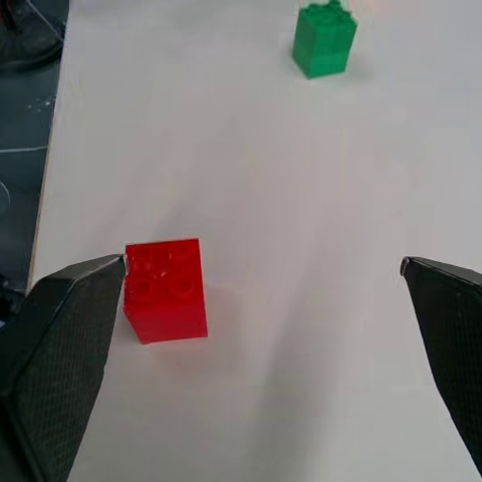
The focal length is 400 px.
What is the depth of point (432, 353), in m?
0.088
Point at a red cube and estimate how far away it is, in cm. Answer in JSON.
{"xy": [164, 308], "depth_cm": 14.7}
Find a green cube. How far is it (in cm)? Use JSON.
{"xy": [324, 32], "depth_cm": 26.4}
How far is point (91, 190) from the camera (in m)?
0.225
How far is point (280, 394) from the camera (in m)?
0.166
